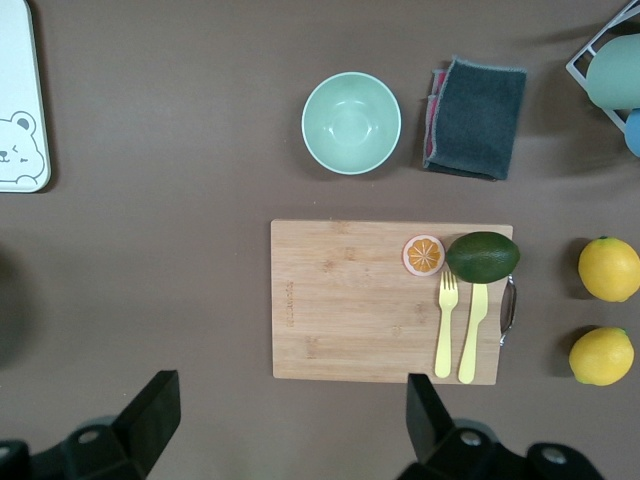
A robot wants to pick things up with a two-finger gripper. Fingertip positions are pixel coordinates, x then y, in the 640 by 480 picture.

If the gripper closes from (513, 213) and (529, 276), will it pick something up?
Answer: No

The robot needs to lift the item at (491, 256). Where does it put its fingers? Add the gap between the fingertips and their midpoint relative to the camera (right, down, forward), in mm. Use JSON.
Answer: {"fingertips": [[473, 224], [485, 286]], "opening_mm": 85, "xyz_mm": [204, 18, 502]}

